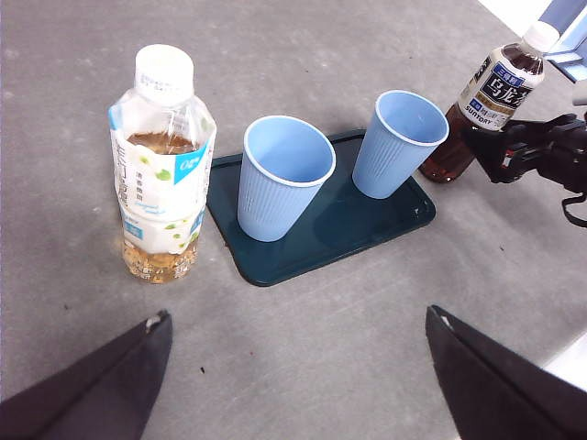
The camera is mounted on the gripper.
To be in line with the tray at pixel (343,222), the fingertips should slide 4.8 cm right.
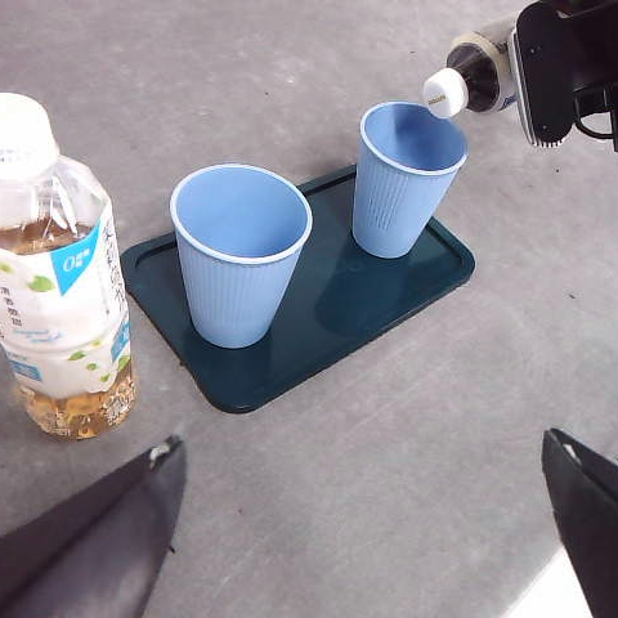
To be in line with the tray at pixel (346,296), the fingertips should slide 1.7 cm left.
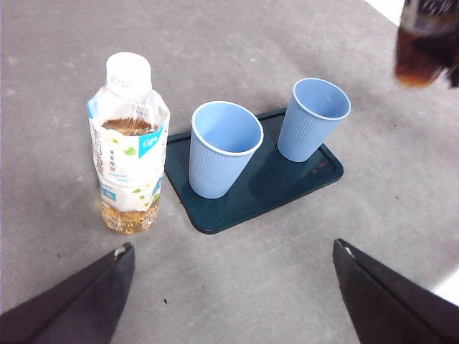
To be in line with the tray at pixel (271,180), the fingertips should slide 5.2 cm right.
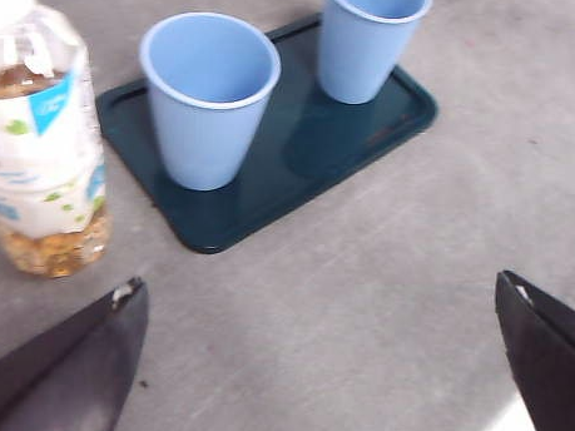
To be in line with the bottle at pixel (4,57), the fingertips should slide 13.2 cm left.
